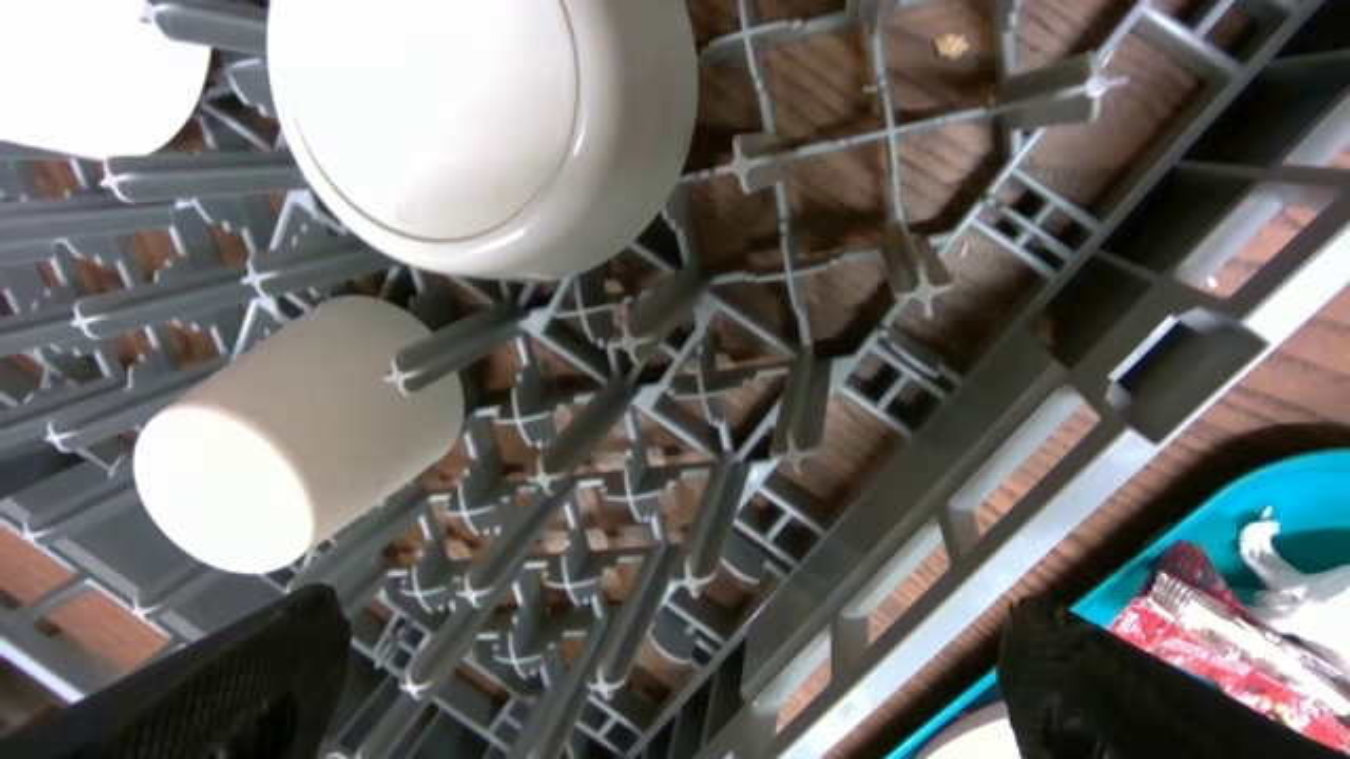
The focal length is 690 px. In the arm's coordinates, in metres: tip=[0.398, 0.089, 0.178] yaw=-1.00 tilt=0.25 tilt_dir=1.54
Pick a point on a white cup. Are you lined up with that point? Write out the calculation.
White cup: at (285, 431)
Going straight down, the gripper lands at: (771, 337)
Gap right in the image: about -0.132 m
Gap up in the image: about -0.014 m
Image right, in the arm's axes = (cos(yaw), sin(yaw)) = (cos(-1.00), sin(-1.00)) = (0.540, -0.841)
Image up, in the arm's axes = (-sin(yaw), cos(yaw)) = (0.841, 0.540)
Move = gap right * image right + gap up * image up = -0.132 * (0.540, -0.841) + (-0.014) * (0.841, 0.540) = (-0.083, 0.103) m
Goal = tip + move = (0.398, 0.089) + (-0.083, 0.103) = (0.315, 0.192) m
Length of the move = sqrt((-0.083)^2 + 0.103^2) = 0.132 m
Lined up (within 0.02 m)? 0.132 >= 0.02, so no
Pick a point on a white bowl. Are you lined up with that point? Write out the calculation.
White bowl: at (488, 127)
Going straight down, the gripper lands at: (771, 337)
Gap right in the image: about -0.066 m
Gap up in the image: about 0.069 m
Image right, in the arm's axes = (cos(yaw), sin(yaw)) = (cos(-1.00), sin(-1.00)) = (0.540, -0.841)
Image up, in the arm's axes = (-sin(yaw), cos(yaw)) = (0.841, 0.540)
Move = gap right * image right + gap up * image up = -0.066 * (0.540, -0.841) + 0.069 * (0.841, 0.540) = (0.022, 0.093) m
Goal = tip + move = (0.398, 0.089) + (0.022, 0.093) = (0.420, 0.182) m
Length of the move = sqrt(0.022^2 + 0.093^2) = 0.096 m
Lined up (within 0.02 m)? 0.096 >= 0.02, so no
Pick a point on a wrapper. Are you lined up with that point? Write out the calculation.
Wrapper: at (1213, 635)
Going straight down, the gripper lands at: (771, 337)
Gap right in the image: about 0.159 m
Gap up in the image: about -0.091 m
Image right, in the arm's axes = (cos(yaw), sin(yaw)) = (cos(-1.00), sin(-1.00)) = (0.540, -0.841)
Image up, in the arm's axes = (-sin(yaw), cos(yaw)) = (0.841, 0.540)
Move = gap right * image right + gap up * image up = 0.159 * (0.540, -0.841) + (-0.091) * (0.841, 0.540) = (0.009, -0.183) m
Goal = tip + move = (0.398, 0.089) + (0.009, -0.183) = (0.407, -0.094) m
Length of the move = sqrt(0.009^2 + (-0.183)^2) = 0.183 m
Lined up (within 0.02 m)? 0.183 >= 0.02, so no
